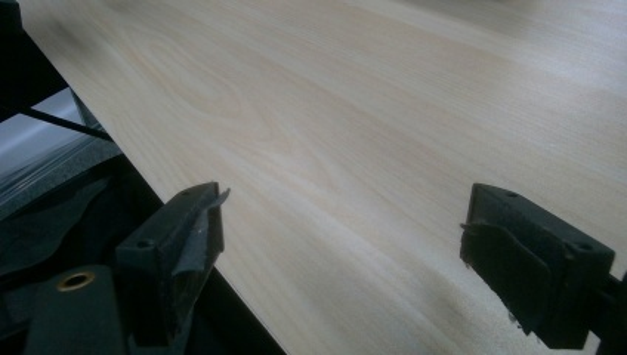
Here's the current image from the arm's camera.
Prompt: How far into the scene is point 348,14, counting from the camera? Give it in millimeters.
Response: 233 mm.

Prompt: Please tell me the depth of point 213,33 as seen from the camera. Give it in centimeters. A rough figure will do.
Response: 25 cm.

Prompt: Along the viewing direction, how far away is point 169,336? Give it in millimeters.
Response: 68 mm.

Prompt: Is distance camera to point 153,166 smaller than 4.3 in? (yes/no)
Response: No.

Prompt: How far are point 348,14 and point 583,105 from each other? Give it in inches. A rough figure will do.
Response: 6 in.

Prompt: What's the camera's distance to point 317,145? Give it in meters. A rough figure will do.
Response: 0.17 m.

